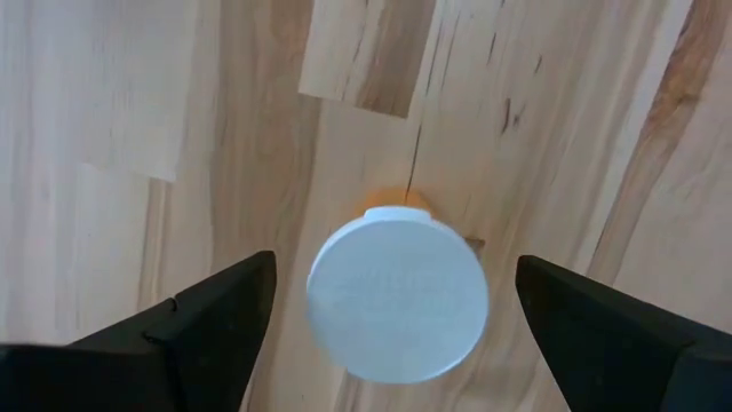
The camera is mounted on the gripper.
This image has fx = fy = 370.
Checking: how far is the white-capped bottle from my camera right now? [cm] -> 9.0
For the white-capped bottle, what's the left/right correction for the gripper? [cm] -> 0.3 to the left
